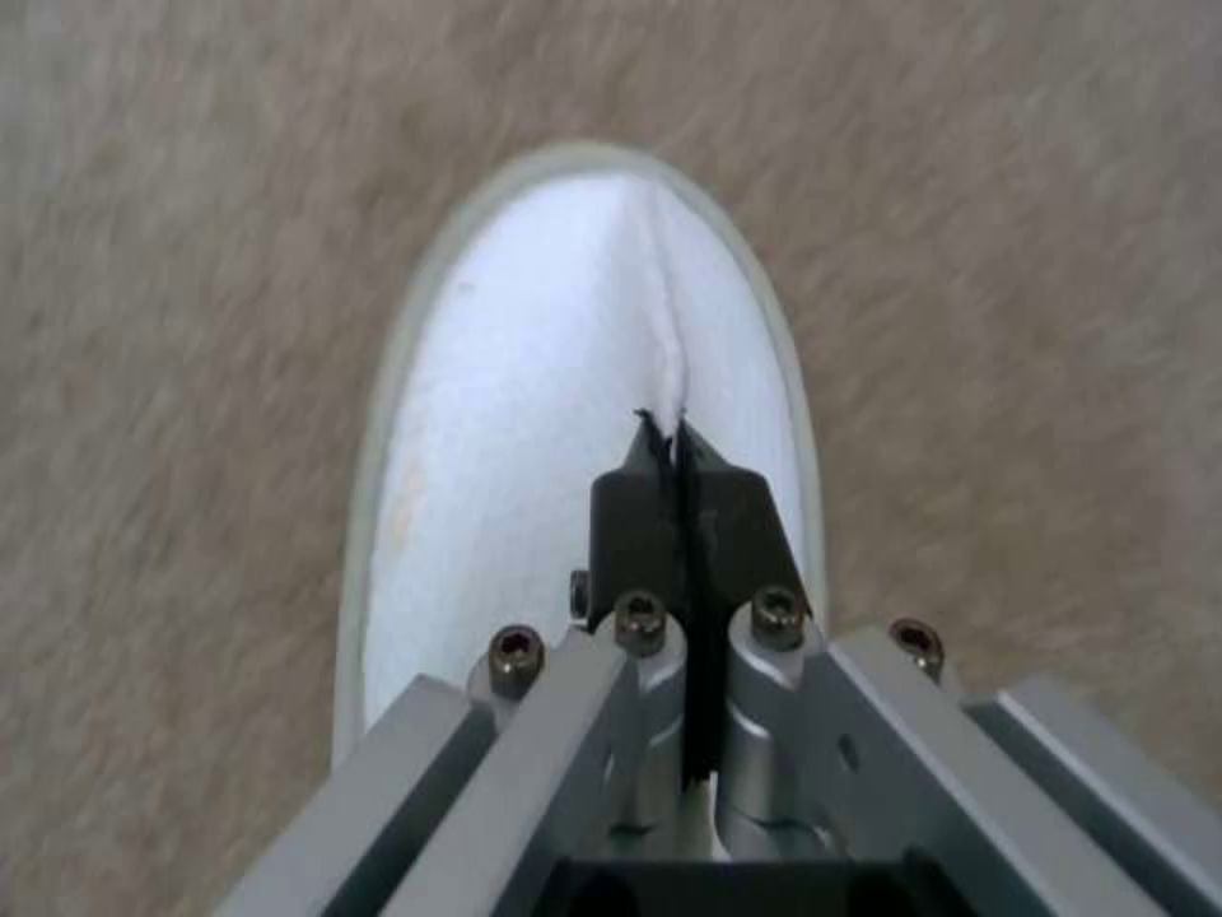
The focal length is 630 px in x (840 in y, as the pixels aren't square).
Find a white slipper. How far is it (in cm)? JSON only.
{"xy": [547, 381], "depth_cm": 15.7}
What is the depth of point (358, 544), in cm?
15.2
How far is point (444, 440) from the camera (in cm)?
15.7
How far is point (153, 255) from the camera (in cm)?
16.4
